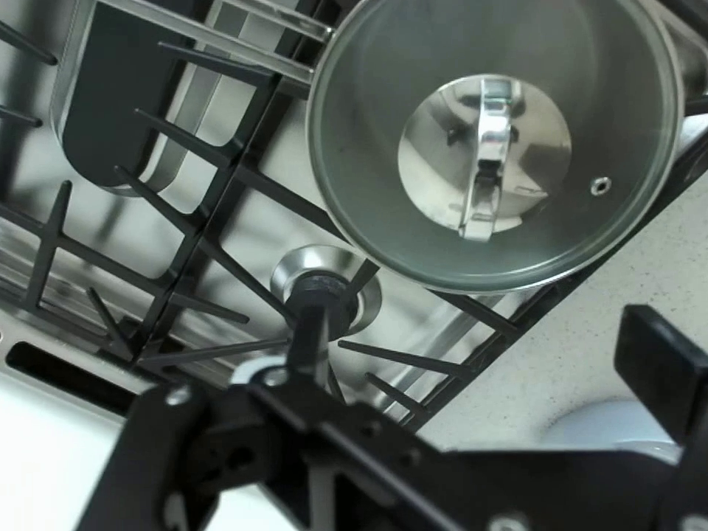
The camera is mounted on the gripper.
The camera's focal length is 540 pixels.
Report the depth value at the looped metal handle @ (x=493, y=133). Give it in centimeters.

26.1cm

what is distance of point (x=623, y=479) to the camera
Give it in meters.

0.087m

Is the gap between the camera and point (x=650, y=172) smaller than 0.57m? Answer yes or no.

Yes

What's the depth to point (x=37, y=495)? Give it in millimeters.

563mm

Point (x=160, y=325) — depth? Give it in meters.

0.534m

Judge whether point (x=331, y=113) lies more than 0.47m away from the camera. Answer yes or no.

No

